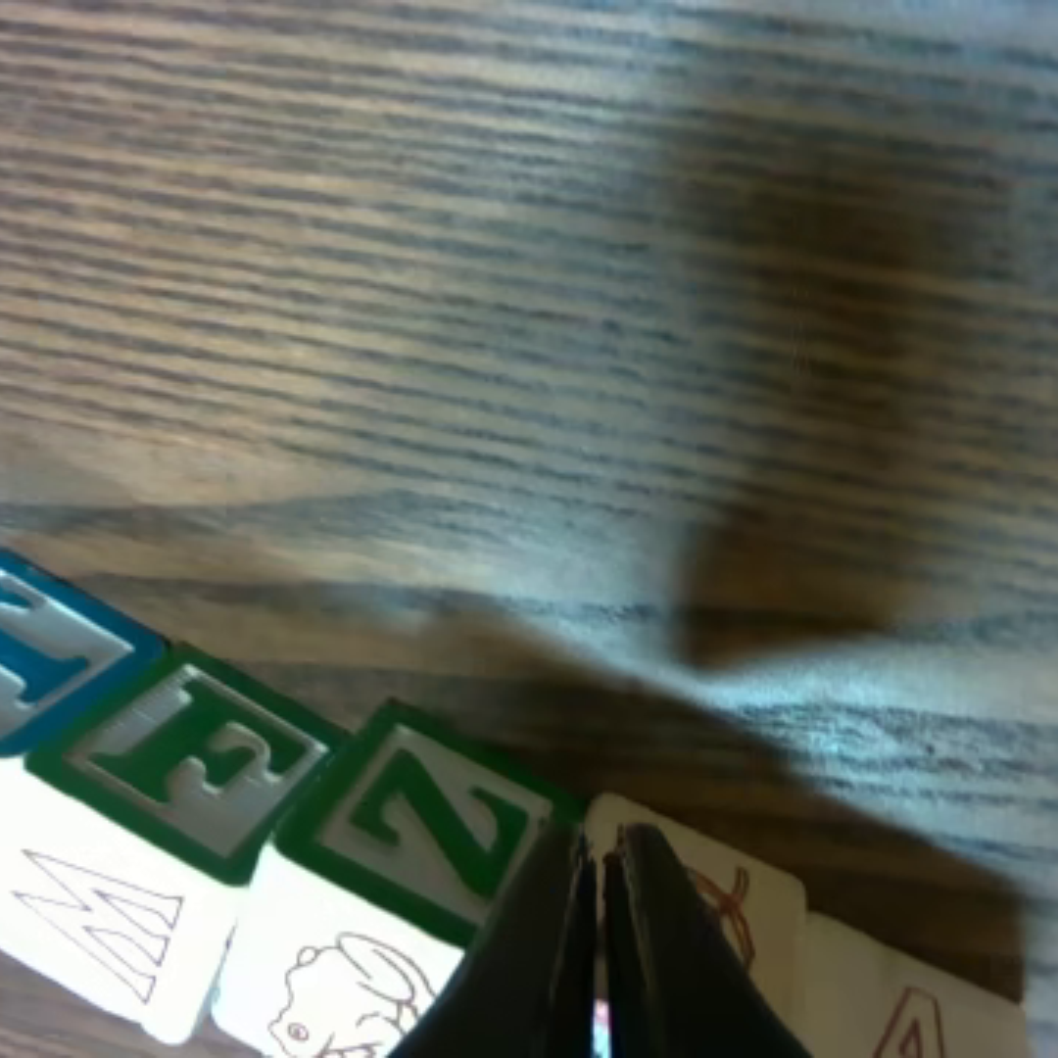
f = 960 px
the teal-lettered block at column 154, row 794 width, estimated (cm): 2.7
